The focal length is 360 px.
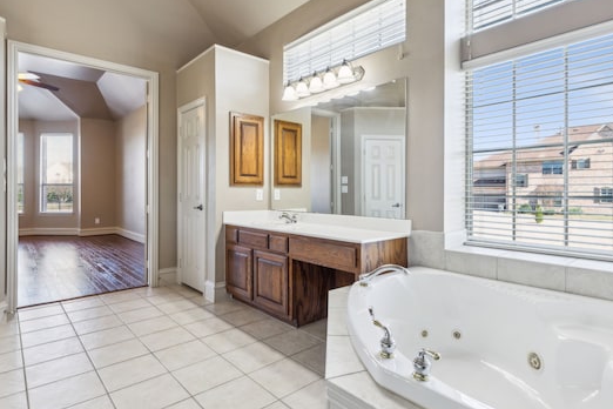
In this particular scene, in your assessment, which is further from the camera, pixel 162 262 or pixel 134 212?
pixel 134 212

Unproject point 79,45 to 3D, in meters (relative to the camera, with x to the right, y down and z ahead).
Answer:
(-2.32, -1.62, 3.59)

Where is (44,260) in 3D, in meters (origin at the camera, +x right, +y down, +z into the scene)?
(-4.07, 0.86, 5.50)

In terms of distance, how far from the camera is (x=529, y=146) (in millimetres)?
2336

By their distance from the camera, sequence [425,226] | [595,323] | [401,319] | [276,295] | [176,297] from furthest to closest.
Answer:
[176,297], [276,295], [425,226], [401,319], [595,323]

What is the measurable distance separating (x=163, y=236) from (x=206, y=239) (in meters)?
0.86

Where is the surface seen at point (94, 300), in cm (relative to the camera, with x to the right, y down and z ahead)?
(-216, 97, 363)

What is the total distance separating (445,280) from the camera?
7.33 feet

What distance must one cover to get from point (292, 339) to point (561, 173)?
211cm

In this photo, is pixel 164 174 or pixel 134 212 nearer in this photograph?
pixel 164 174

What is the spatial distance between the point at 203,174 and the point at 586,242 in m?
3.19

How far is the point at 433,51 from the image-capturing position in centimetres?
250

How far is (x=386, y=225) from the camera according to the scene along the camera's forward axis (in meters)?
2.79

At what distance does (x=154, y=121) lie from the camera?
4125mm

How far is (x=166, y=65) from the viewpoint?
4.21 meters

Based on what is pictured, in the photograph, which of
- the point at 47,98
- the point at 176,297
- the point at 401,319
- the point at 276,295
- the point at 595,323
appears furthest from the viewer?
the point at 47,98

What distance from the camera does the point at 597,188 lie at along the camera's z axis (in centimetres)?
208

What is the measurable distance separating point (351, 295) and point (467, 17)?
214cm

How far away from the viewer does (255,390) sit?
2.01 m

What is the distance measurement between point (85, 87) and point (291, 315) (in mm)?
6663

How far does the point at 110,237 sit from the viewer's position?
7994mm

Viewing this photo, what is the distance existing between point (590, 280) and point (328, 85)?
2336 millimetres

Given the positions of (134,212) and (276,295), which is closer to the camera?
(276,295)
